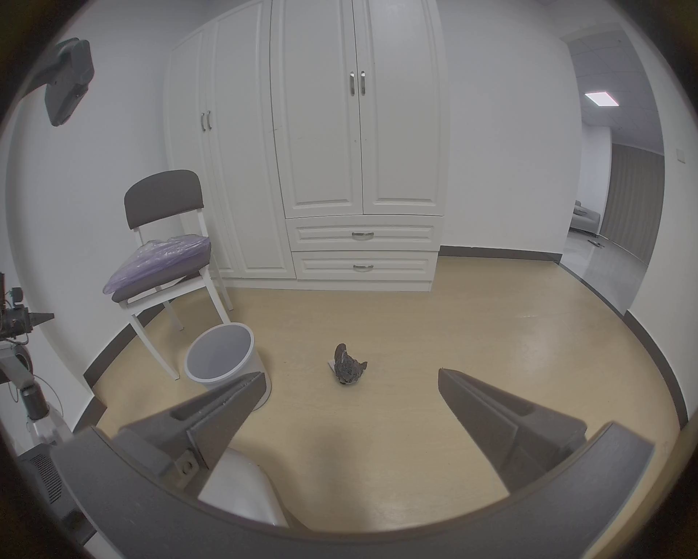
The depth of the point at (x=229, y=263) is 43.5 in.
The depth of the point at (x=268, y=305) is 40.6 in.
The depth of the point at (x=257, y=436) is 17.3 in.
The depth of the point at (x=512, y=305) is 35.2 in.
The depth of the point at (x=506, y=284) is 42.8 in.
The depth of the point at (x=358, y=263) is 40.0 in.
